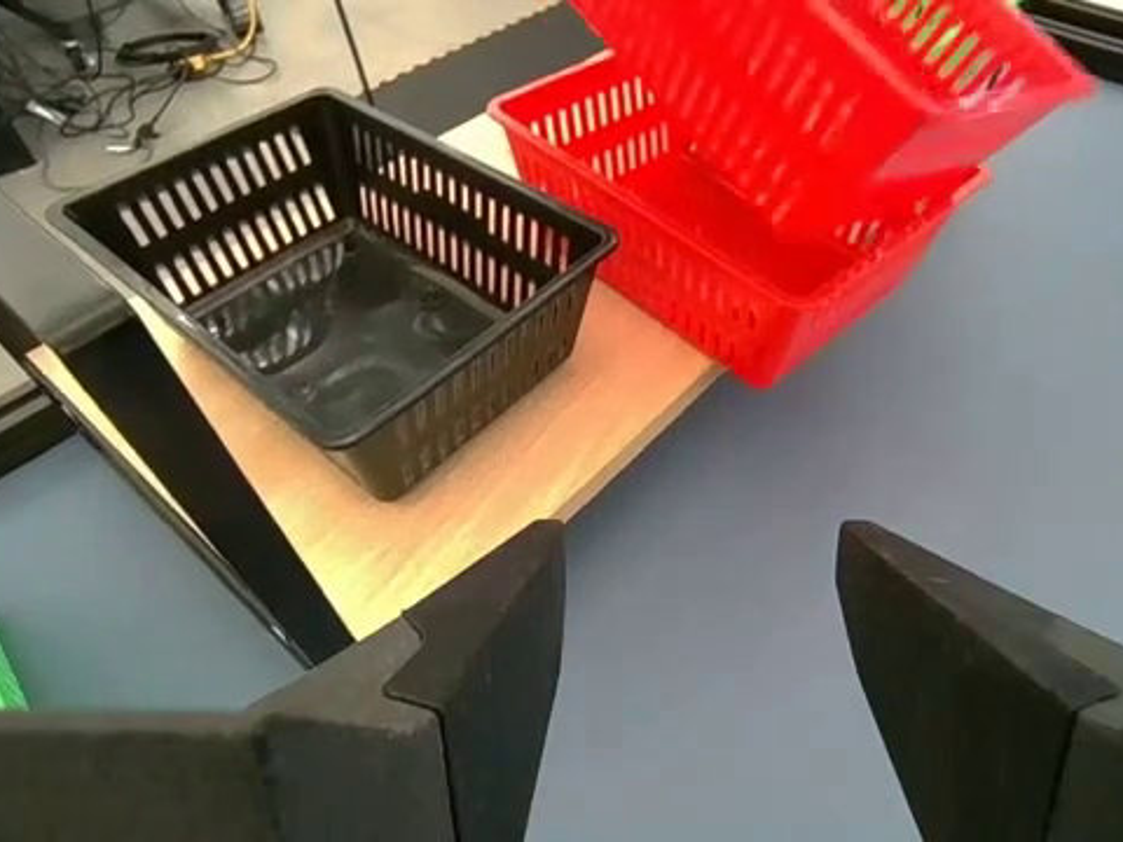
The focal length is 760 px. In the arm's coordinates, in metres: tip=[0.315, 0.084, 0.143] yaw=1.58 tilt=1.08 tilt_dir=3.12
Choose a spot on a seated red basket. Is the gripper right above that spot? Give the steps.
Seated red basket: pixel (719, 258)
Spot straight below the gripper: (635, 838)
Error right in the picture ≈ 0.022 m
Error up in the picture ≈ 0.150 m
Picture right, in the arm's axes = (cos(yaw), sin(yaw)) = (cos(1.58), sin(1.58)) = (-0.009, 1.000)
Picture up, in the arm's axes = (-sin(yaw), cos(yaw)) = (-1.000, -0.009)
Move = error right · picture right + error up · picture up = 0.022 · (-0.009, 1.000) + 0.150 · (-1.000, -0.009) = (-0.150, 0.021) m
Goal = tip + move = (0.315, 0.084) + (-0.150, 0.021) = (0.165, 0.105) m
Length of the move = √((-0.150)² + 0.021²) = 0.151 m
Lined up (within 0.02 m)? 0.151 ≥ 0.02, so no
